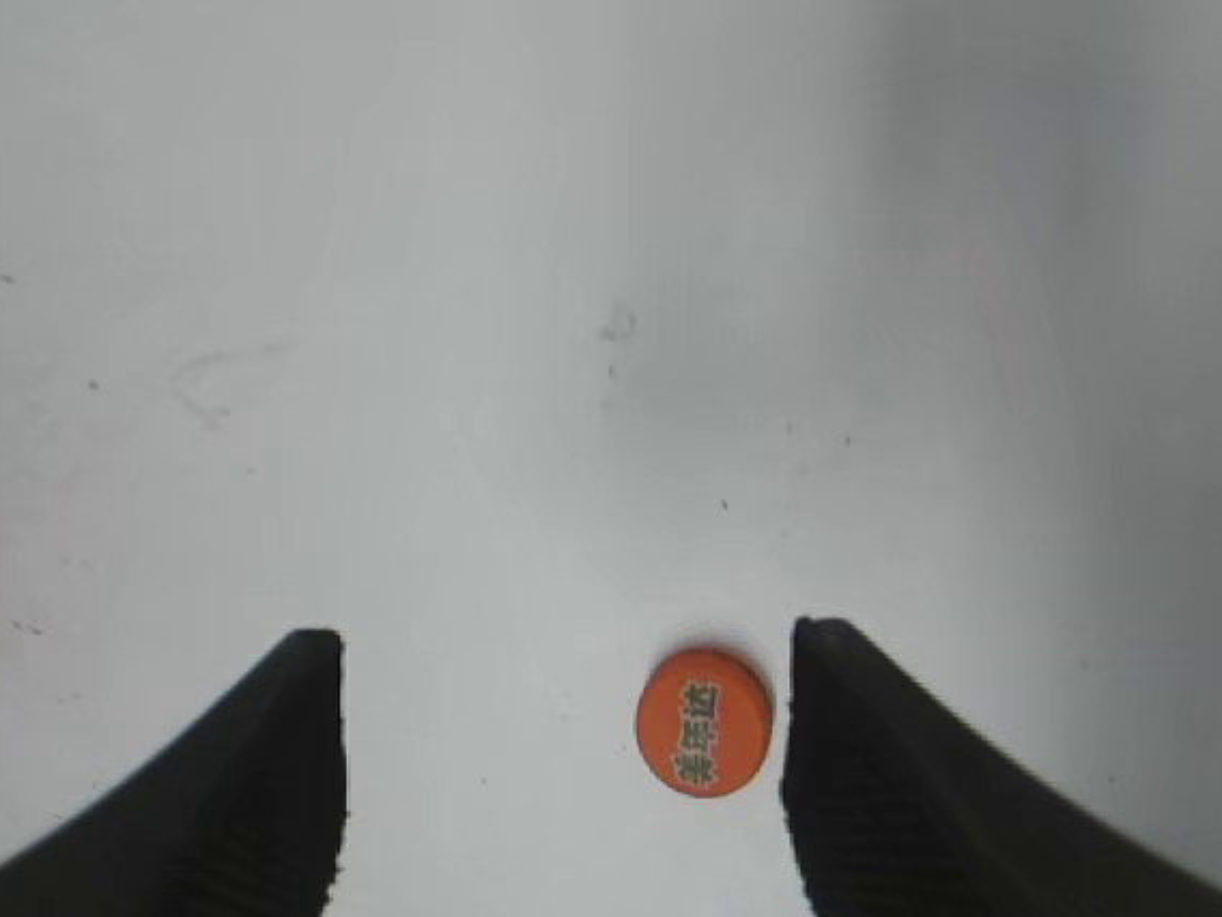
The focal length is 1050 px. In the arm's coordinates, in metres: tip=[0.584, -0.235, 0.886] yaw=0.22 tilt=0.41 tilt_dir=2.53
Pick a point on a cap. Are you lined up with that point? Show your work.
Cap: pixel (704, 720)
Spot straight below the gripper: (708, 529)
Offset right in the picture ≈ 0.001 m
Offset up in the picture ≈ -0.042 m
Picture right, in the arm's axes = (cos(yaw), sin(yaw)) = (cos(0.22), sin(0.22)) = (0.976, 0.218)
Picture up, in the arm's axes = (-sin(yaw), cos(yaw)) = (-0.218, 0.976)
Move = offset right × picture right + offset up × picture up = 0.001 × (0.976, 0.218) + (-0.042) × (-0.218, 0.976) = (0.010, -0.041) m
Target = tip + move = (0.584, -0.235) + (0.010, -0.041) = (0.594, -0.276) m
Length of the move = √(0.010² + (-0.041)²) = 0.042 m
Lined up (within 0.02 m)? 0.042 ≥ 0.02, so no
